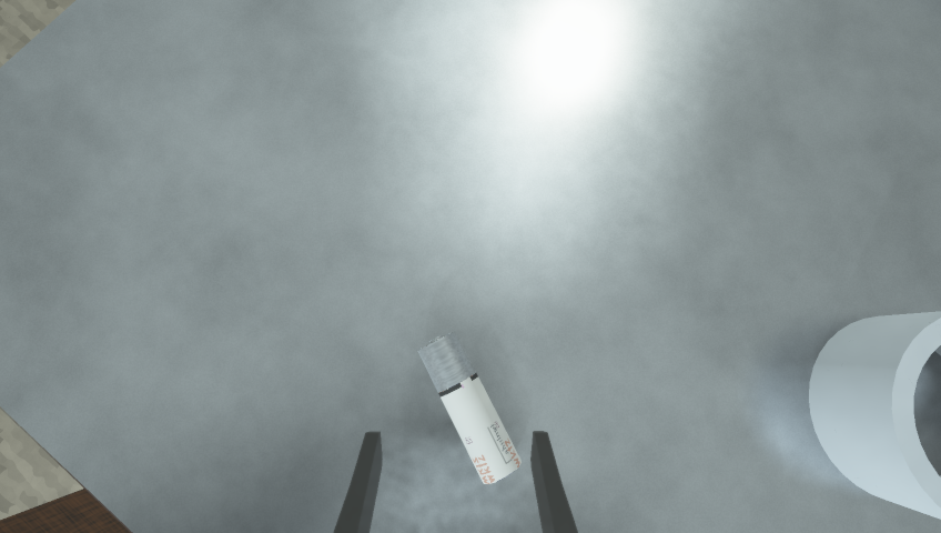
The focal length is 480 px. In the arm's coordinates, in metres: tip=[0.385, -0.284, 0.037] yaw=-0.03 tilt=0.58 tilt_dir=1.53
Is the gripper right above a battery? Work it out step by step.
Battery: pixel (469, 408)
Where the gripper would land: (456, 403)
Error right in the image ≈ 0.006 m
Error up in the image ≈ -0.003 m
Image right, in the arm's axes = (cos(yaw), sin(yaw)) = (cos(-0.03), sin(-0.03)) = (1.000, -0.030)
Image up, in the arm's axes = (-sin(yaw), cos(yaw)) = (0.030, 1.000)
Move = error right × image right + error up × image up = 0.006 × (1.000, -0.030) + (-0.003) × (0.030, 1.000) = (0.006, -0.003) m
Target = tip + move = (0.385, -0.284) + (0.006, -0.003) = (0.391, -0.287) m
Length of the move = √(0.006² + (-0.003)²) = 0.007 m
Lined up (within 0.02 m)? 0.007 < 0.02, so yes
